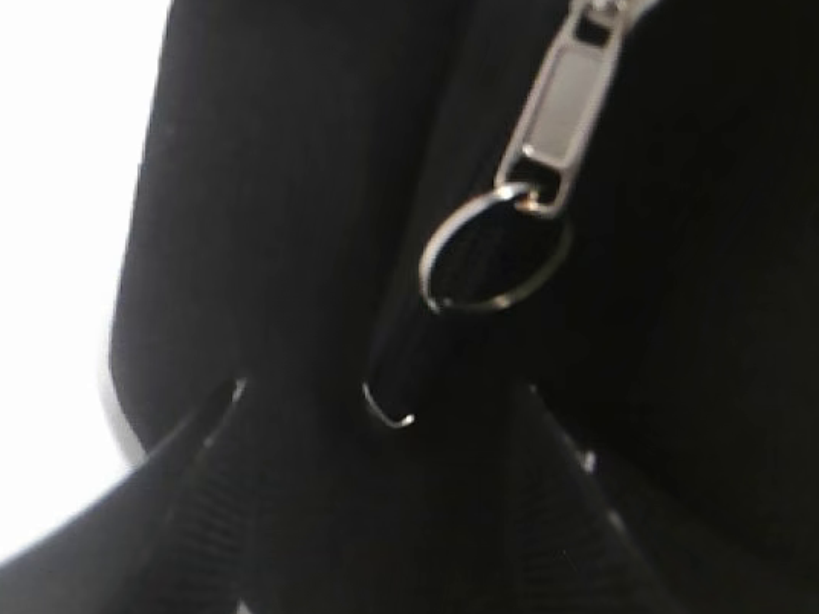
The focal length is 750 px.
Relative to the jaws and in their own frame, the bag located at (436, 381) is 0.8 cm to the right, 1.1 cm up and 0.1 cm back.
